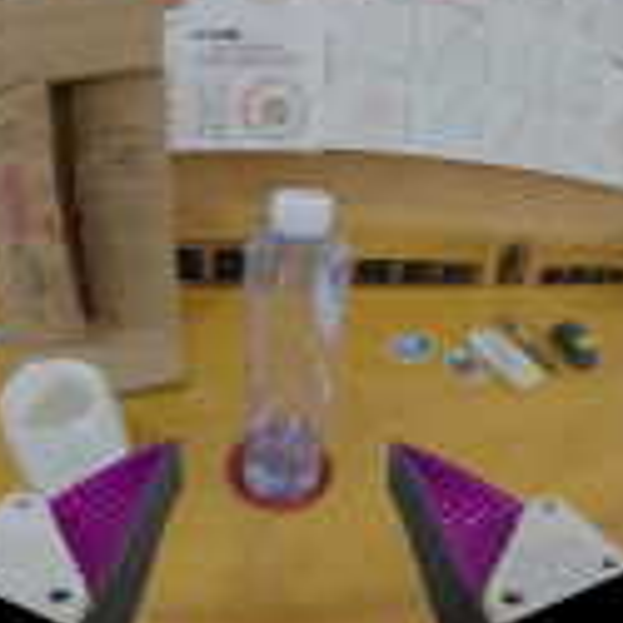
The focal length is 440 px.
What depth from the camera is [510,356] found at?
0.511 meters

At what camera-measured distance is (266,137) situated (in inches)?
21.44

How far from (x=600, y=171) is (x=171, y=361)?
2.530 ft

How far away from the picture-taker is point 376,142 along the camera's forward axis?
57.6 cm

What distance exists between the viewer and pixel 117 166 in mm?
398

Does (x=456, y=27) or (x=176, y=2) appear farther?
(x=456, y=27)

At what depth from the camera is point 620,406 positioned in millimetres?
436

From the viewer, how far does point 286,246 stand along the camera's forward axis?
0.222 meters

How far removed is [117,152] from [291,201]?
277 millimetres

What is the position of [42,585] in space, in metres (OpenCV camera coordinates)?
(-0.053, 0.058, 0.062)

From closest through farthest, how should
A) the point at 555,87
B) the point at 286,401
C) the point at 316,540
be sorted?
1. the point at 286,401
2. the point at 316,540
3. the point at 555,87

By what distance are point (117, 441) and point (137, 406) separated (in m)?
0.120

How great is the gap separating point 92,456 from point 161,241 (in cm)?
25.4

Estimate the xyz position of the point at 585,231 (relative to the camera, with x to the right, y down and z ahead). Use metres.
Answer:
(0.537, -0.144, 0.714)

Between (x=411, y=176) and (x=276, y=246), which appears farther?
(x=411, y=176)

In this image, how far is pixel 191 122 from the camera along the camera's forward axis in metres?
0.518

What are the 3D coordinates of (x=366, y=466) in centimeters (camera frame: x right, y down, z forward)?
(5.0, 13.7, 36.9)

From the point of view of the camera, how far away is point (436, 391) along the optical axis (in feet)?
1.505

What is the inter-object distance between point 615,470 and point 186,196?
0.652 meters

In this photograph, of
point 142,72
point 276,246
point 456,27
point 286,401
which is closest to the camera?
point 276,246

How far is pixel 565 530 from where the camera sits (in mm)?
84

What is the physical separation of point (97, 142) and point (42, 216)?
96 millimetres

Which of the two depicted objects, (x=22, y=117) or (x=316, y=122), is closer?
(x=22, y=117)
